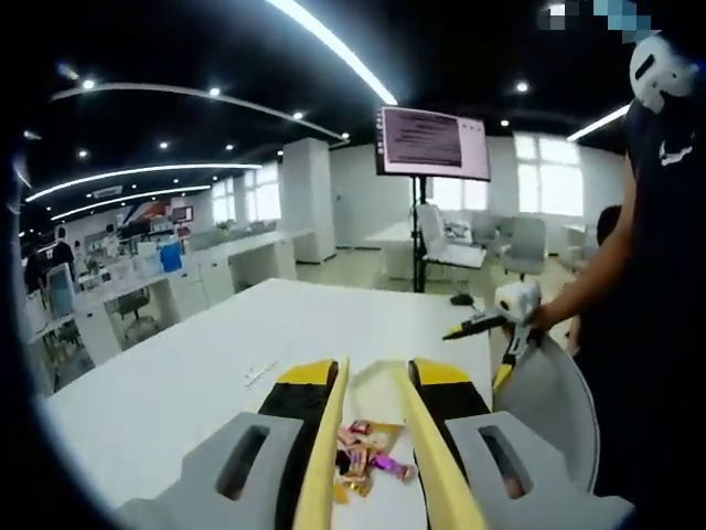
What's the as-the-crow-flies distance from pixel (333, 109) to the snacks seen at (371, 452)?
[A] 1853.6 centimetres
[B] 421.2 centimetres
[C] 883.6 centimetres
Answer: [B]
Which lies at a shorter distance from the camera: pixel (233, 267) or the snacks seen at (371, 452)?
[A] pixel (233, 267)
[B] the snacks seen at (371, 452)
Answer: [B]
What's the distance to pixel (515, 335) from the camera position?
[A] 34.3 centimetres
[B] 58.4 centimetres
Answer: [A]
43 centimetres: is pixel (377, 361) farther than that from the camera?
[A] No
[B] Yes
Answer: [B]
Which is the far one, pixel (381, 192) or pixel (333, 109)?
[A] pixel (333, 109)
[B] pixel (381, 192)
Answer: [B]
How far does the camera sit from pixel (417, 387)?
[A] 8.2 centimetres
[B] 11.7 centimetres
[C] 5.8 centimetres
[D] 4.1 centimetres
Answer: [A]
